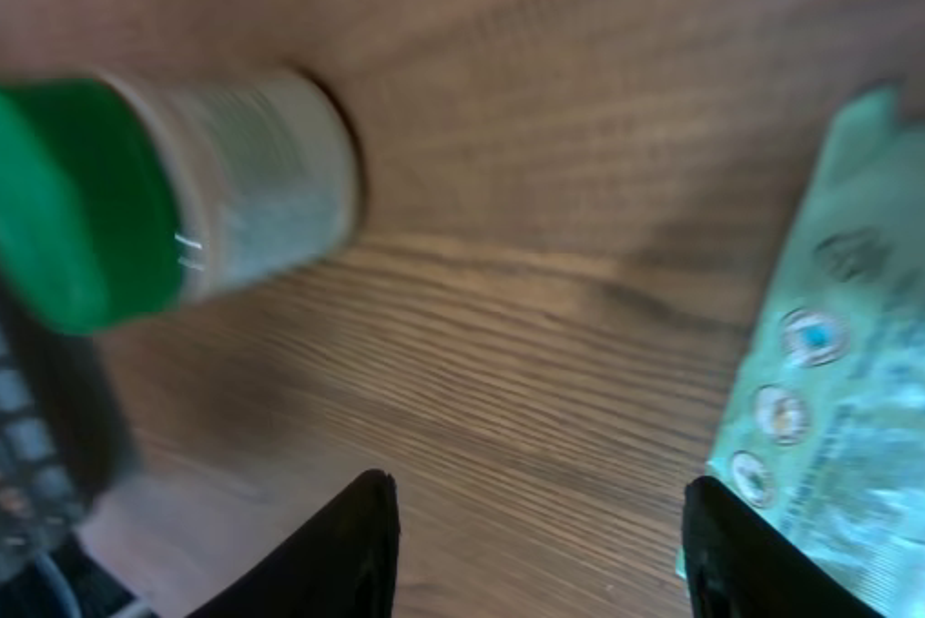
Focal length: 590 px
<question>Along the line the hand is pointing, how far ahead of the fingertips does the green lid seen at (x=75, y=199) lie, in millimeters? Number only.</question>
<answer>57</answer>
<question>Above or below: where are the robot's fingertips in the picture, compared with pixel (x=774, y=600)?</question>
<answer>above</answer>
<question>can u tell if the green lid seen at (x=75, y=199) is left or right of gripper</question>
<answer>left</answer>
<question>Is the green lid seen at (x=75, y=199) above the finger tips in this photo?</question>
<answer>yes</answer>
